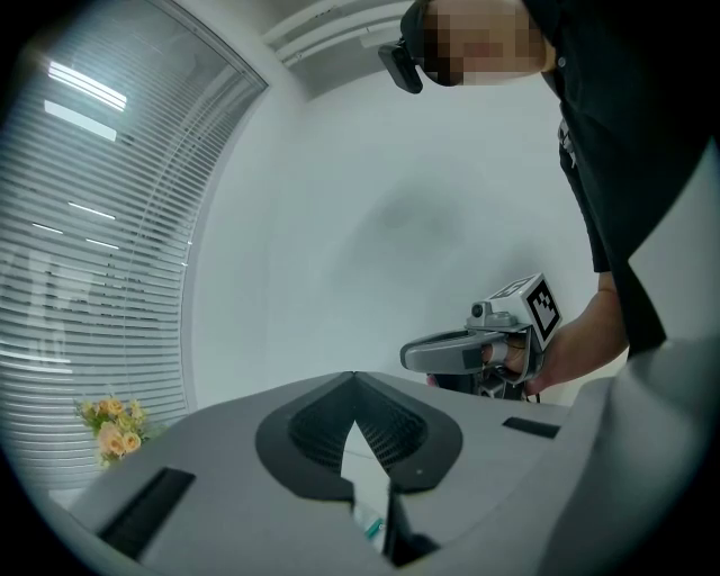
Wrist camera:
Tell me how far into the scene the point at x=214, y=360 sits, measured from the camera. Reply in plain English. It's roughly 401 mm from the lens.
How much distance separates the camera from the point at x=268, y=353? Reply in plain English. The point at x=268, y=353 sits about 601 mm away.
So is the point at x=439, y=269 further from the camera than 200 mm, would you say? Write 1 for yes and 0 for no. 1
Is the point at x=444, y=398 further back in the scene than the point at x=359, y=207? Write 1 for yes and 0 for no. 0
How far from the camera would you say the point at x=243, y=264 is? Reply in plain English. 533 mm, roughly.
